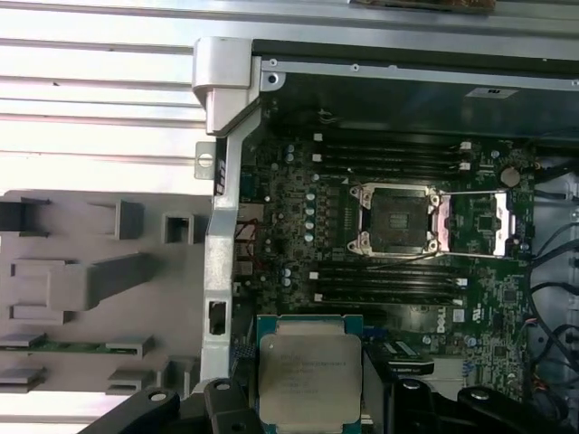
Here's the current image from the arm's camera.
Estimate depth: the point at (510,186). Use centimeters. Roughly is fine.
Roughly 37 centimeters from the viewpoint.
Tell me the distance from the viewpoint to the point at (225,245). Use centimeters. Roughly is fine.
I'd say 21 centimeters.
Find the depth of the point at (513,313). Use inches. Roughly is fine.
Maybe 15 inches.
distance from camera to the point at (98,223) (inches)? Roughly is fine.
Around 15 inches.
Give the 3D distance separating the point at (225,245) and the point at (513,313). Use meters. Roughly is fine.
Somewhere around 0.33 meters.
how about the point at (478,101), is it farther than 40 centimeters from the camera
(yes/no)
No.
